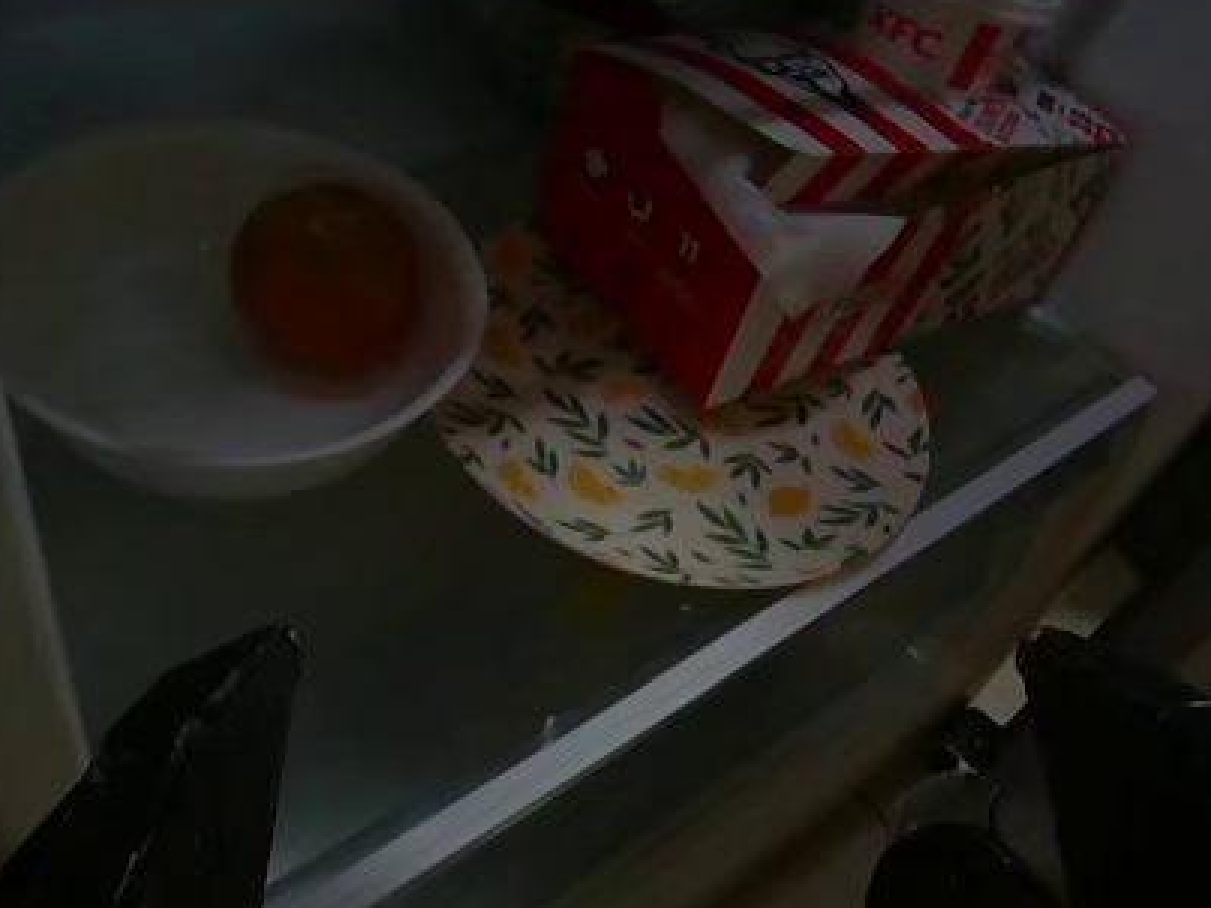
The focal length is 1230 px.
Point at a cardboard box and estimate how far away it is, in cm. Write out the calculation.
Pixel: (984, 184)
Edge pixels: (792, 380), (851, 49)
Size in the image = √((851 − 792)² + (380 − 49)²) = 336 px
Actual size ≈ 9.4 cm
Distance = focal length × actual size ÷ size in the image = 1230 × 9.4 ÷ 336 = 34.4 cm
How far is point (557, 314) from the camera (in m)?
0.365
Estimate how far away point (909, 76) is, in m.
0.345
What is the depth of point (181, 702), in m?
0.089
